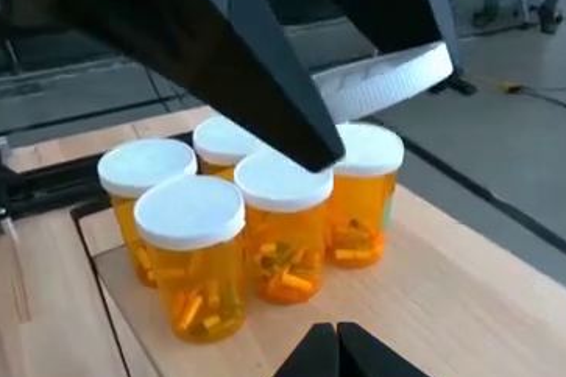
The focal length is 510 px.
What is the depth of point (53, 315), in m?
0.45
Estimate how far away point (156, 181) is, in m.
0.22
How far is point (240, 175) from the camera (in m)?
0.23
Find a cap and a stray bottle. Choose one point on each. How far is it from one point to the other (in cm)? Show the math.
Cap: at (281, 187), depth ≈ 21.7 cm
Stray bottle: at (192, 209), depth ≈ 20.5 cm
Difference across the image ≈ 3.7 cm
Depth difference = 21.7 - 20.5 = 1.2 cm
Straight-line distance = √(difference across the image² + depth difference²) = √(3.7² + 1.2²) = 3.9 cm
